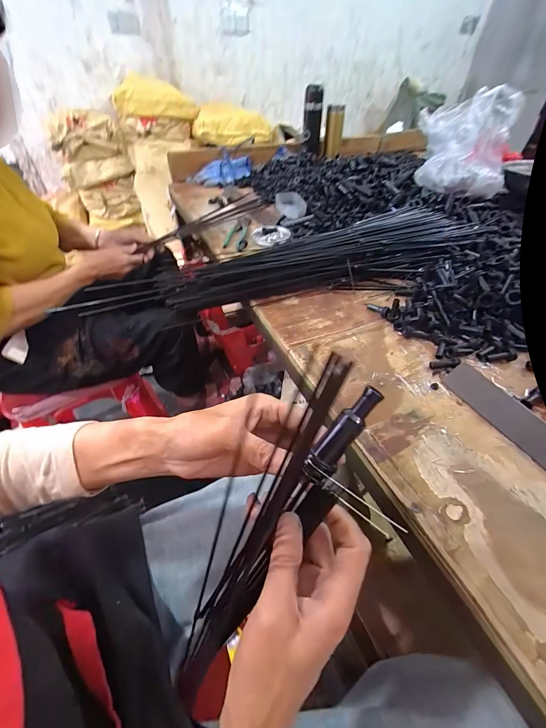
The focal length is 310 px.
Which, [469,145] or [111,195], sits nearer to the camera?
[469,145]

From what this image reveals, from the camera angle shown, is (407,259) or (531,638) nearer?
(531,638)

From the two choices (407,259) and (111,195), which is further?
(111,195)

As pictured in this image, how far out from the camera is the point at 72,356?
2.300ft

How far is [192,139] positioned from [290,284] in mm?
1762

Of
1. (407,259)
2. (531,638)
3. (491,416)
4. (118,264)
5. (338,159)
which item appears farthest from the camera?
(338,159)

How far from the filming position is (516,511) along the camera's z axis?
303mm

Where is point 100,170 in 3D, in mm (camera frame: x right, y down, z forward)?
(-989, -1111, 1779)

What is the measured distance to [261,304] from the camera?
1.801 ft

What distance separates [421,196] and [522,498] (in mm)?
717

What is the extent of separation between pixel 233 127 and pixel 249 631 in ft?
7.251

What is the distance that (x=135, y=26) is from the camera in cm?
191.2

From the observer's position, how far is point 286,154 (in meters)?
1.046

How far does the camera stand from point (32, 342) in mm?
666

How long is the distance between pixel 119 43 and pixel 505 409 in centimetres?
257.2

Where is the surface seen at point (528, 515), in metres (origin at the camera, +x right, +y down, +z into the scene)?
(0.248, 0.147, 0.300)

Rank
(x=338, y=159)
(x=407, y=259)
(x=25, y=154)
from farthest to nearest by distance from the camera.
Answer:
(x=25, y=154) → (x=338, y=159) → (x=407, y=259)

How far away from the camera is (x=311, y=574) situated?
224 mm

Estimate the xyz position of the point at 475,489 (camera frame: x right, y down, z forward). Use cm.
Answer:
(20.8, 12.9, 31.8)

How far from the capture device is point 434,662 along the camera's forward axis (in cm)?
30.4

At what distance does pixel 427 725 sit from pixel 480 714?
42 mm

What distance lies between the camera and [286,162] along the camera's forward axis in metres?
1.010

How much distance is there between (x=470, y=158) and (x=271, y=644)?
3.261ft
